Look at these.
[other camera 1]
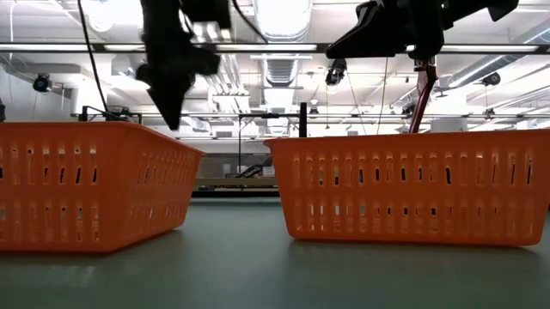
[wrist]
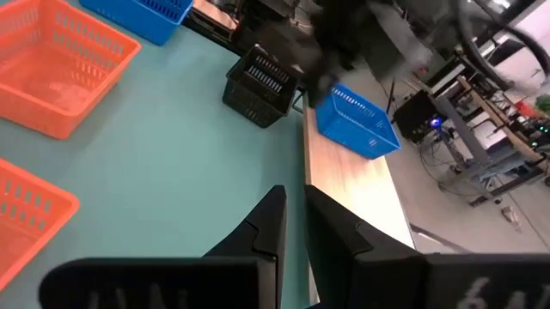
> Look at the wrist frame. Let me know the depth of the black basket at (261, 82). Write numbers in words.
Fifty-five centimetres
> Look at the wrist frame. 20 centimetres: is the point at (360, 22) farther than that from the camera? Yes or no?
Yes
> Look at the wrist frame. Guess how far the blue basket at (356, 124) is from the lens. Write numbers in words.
Forty-five centimetres
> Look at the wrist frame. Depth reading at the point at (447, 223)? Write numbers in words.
Two hundred fifty-nine centimetres
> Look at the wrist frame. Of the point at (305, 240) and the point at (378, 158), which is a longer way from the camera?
The point at (378, 158)
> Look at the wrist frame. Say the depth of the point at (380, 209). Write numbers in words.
Forty-four centimetres
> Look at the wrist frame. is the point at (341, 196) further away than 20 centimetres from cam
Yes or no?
Yes
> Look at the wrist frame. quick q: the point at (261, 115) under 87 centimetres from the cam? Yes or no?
Yes
